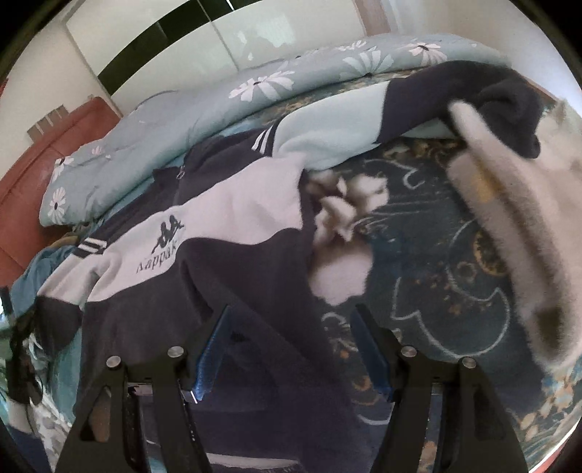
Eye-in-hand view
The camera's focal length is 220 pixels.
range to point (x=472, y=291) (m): 0.11
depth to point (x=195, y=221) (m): 0.24
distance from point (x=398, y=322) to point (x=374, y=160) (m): 0.17
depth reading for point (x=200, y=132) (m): 0.48
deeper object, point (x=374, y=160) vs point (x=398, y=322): point (x=374, y=160)
